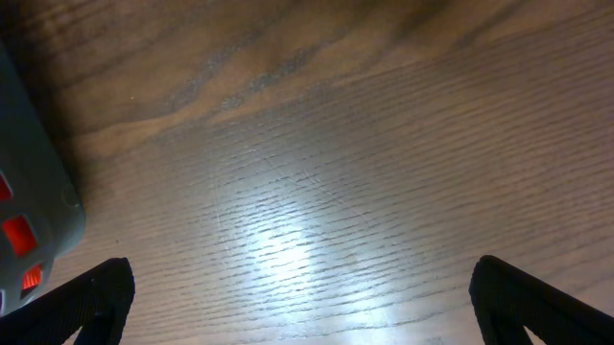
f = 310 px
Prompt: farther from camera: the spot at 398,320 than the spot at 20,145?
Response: yes

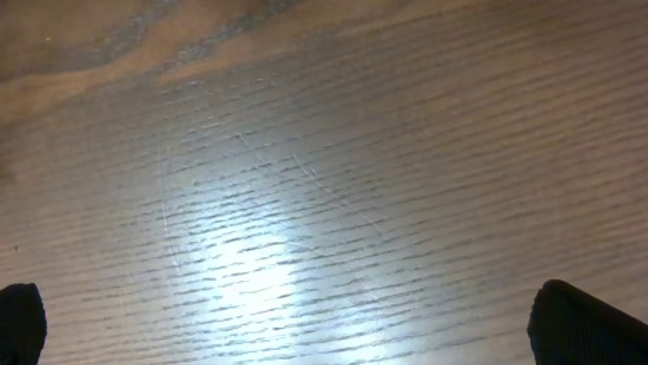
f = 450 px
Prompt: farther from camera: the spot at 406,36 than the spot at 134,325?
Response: no

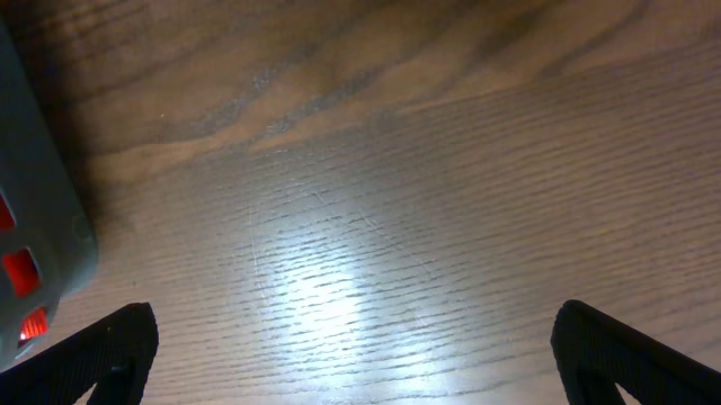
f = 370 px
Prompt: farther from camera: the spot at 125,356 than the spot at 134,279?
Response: no

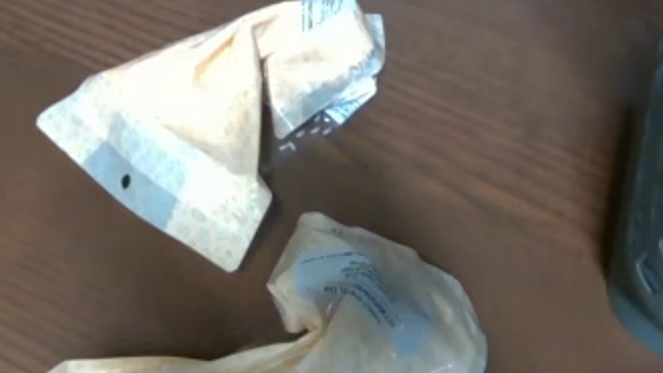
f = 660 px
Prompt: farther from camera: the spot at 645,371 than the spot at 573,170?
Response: no

